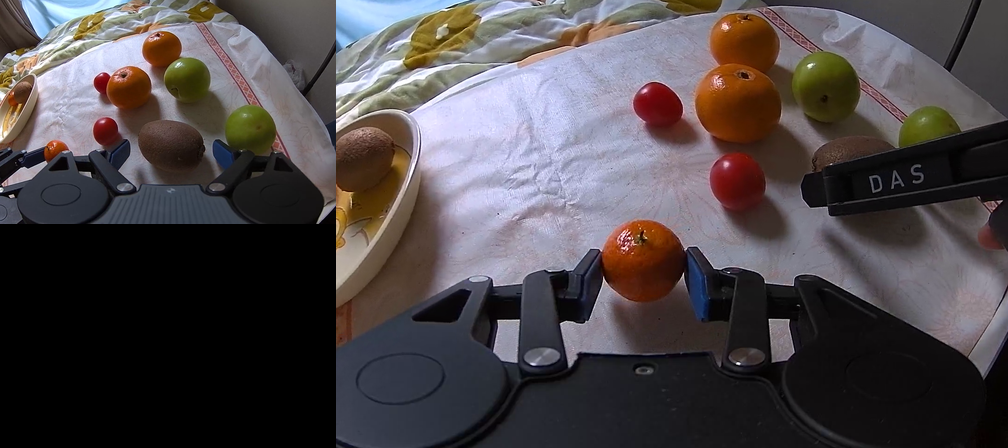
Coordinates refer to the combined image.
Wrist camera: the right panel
Query: Tell me how far into the scene the tablecloth at pixel (538, 153) sits, measured from the camera.
Result: Depth: 23.9cm.
Query: How far off is the small mandarin at pixel (643, 259) from whoever took this picture?
Result: 13.3cm.
Query: is the small mandarin at pixel (643, 259) thinner than 8cm across
Result: yes
